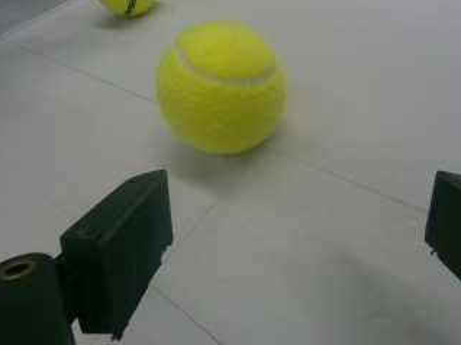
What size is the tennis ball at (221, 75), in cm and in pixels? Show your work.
Real span ≈ 6.2 cm
Edges: (221, 22), (221, 152)
Span in the image = 152 − 22 = 130 px
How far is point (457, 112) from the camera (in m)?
0.178
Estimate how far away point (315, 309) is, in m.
0.123
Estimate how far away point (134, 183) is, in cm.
8.5
